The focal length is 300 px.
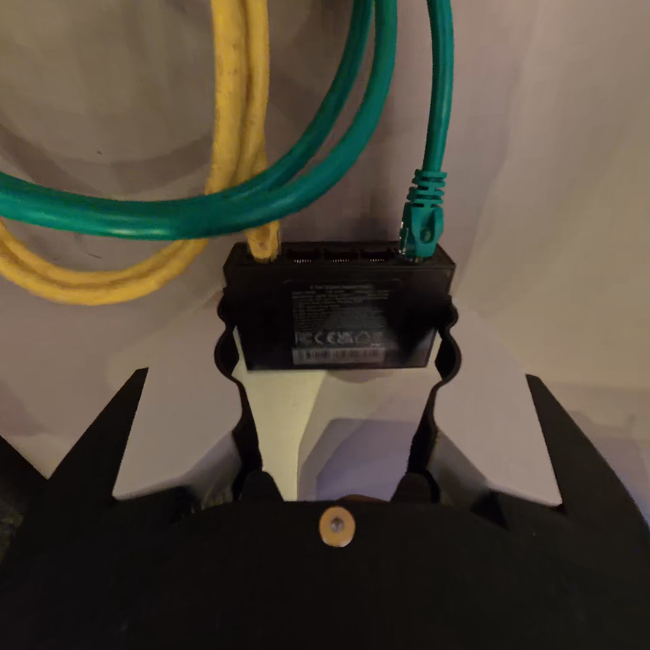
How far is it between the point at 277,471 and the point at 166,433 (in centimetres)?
15.4

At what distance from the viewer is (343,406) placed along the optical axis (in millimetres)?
179

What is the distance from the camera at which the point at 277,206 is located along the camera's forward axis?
3.06 inches

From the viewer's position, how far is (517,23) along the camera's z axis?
10.0 centimetres

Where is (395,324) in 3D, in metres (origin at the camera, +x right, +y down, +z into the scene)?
(0.028, 0.000, 0.118)

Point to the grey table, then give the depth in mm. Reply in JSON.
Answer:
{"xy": [558, 157], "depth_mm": 117}

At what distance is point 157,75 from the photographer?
11.3cm

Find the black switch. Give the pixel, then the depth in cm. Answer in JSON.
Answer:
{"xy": [338, 311], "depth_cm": 11.5}

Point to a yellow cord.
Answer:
(241, 80)

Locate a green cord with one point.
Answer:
(326, 138)

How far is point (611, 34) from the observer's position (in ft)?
0.328

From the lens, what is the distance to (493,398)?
0.254 feet

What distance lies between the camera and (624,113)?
0.109 metres

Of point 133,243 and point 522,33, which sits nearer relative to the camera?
point 522,33

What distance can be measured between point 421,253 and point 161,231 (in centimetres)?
8.0

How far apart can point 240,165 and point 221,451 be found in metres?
0.076

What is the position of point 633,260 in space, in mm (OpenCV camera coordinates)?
(144, -30, 133)

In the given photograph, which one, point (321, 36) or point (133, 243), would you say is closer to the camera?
point (321, 36)

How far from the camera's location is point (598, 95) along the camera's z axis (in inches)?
4.24

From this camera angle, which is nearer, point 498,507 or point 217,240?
point 498,507

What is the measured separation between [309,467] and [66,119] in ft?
0.706
